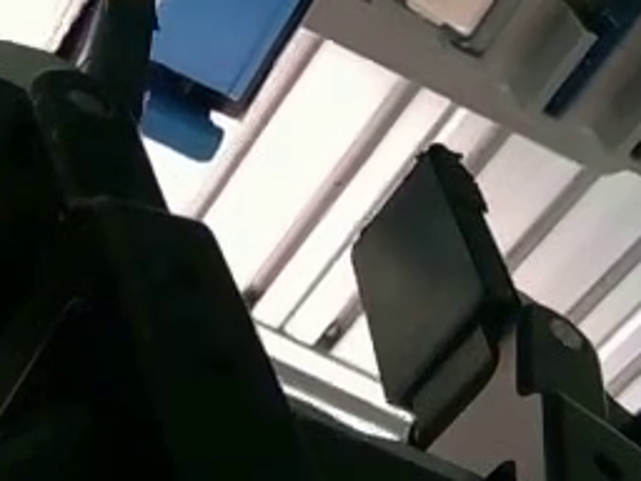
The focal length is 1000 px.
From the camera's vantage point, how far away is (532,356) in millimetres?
116

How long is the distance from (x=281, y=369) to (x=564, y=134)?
0.16 metres

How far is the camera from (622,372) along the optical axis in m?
0.45

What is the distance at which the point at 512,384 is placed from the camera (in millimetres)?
115

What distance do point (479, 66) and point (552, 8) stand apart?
3.0cm

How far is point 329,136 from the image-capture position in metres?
0.37

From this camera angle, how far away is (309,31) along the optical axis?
349 mm

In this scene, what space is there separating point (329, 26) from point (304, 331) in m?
0.14

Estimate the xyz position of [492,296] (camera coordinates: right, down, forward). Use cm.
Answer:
(2.1, 0.7, 12.9)

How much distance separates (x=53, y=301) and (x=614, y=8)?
0.28 m

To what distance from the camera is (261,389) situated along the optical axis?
81mm

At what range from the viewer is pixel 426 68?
0.35 m

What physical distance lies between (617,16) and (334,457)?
0.869ft

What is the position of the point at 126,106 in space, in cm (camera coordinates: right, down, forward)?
(-2.4, -1.6, 12.0)

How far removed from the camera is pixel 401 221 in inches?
6.02

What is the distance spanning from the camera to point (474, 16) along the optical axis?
328 mm

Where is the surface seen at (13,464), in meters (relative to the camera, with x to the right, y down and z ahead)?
(-0.022, 0.016, 0.072)
